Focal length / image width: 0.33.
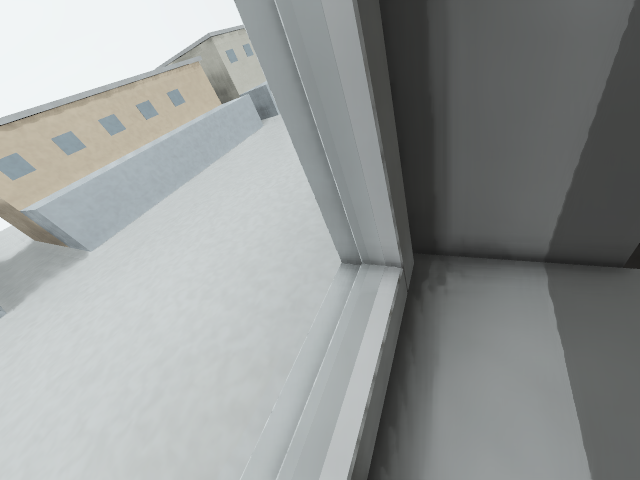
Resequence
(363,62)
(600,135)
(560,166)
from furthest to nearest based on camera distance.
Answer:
(560,166)
(600,135)
(363,62)

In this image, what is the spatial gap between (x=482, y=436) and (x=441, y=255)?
0.656 ft

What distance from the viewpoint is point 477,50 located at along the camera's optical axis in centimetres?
18.0

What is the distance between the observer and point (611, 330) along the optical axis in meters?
0.212

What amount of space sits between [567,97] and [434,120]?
3.57 inches

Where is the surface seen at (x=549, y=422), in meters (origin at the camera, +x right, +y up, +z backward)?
(0.178, -0.142, -0.184)

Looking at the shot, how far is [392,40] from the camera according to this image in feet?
0.644

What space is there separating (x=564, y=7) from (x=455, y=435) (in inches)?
12.47

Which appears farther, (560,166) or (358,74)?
(560,166)

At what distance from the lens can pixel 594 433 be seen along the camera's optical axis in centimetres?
17.3

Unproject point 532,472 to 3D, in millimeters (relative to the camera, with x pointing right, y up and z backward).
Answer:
(152, -166, -169)

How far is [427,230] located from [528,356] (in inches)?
6.38

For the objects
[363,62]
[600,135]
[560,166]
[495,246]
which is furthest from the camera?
[495,246]

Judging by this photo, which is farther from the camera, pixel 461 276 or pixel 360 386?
pixel 461 276

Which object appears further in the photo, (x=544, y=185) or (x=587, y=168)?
(x=544, y=185)

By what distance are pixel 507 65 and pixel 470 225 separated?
0.161 metres

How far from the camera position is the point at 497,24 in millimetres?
168

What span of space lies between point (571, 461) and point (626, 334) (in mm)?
123

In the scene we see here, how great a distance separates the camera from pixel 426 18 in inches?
7.07

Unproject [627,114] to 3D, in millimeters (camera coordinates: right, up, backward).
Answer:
(224, 91, -172)

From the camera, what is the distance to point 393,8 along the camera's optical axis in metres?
0.183

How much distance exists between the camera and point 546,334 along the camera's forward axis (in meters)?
0.225

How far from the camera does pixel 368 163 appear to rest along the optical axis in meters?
0.194
